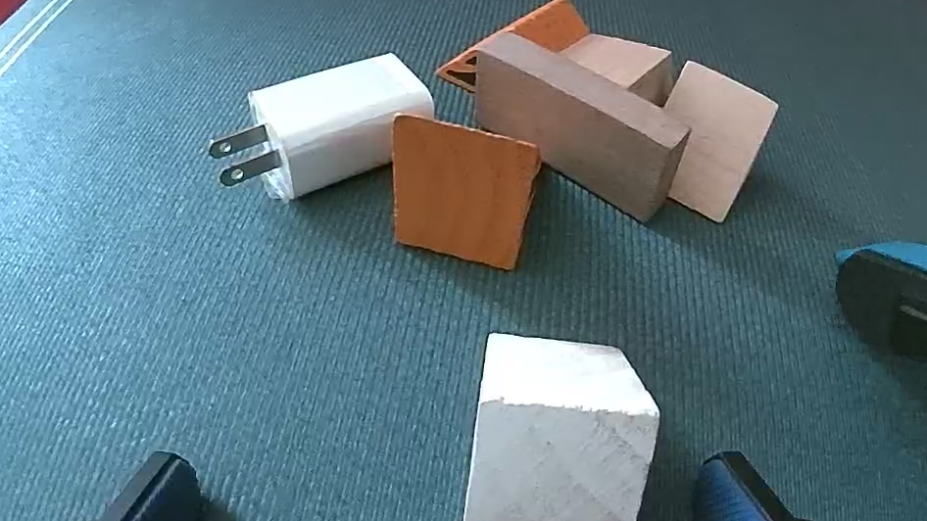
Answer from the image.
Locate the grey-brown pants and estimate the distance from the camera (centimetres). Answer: no grey-brown pants visible
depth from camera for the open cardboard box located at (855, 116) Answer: not in this picture
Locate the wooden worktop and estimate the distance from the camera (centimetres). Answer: no wooden worktop visible
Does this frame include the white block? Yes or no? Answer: yes
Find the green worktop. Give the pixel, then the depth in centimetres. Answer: (55, 280), 14.5 centimetres
